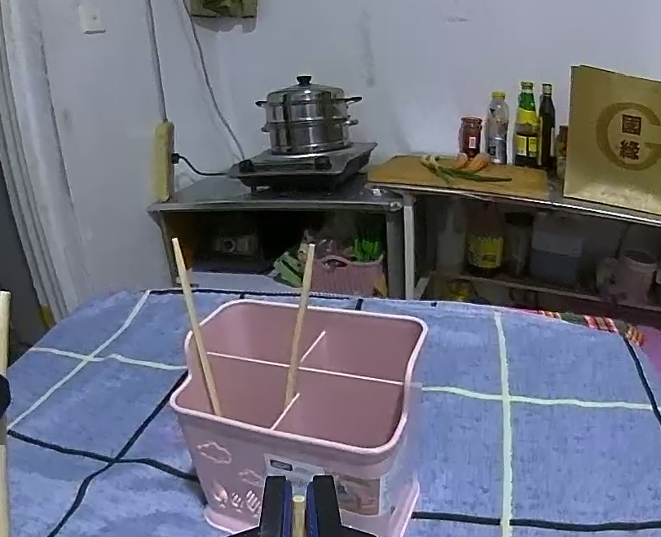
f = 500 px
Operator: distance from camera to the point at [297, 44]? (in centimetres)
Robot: 161.2
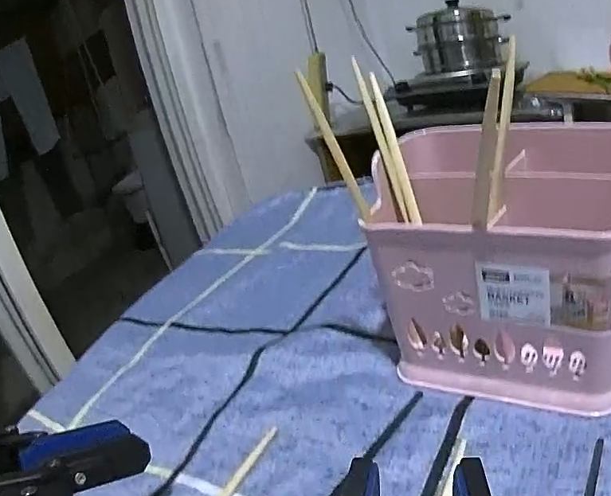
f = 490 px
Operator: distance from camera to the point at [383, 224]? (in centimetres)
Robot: 26.1
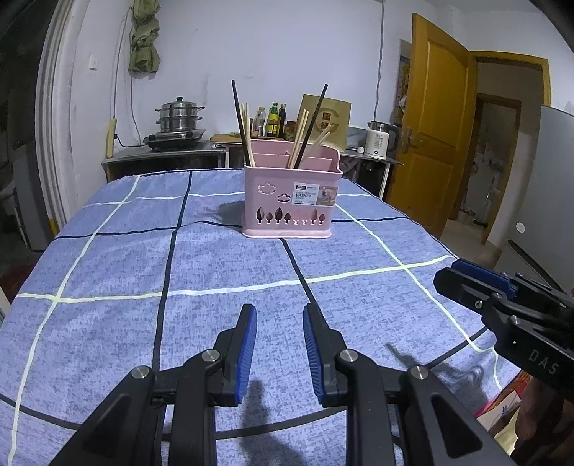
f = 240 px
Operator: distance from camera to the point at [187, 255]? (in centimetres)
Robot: 29.2
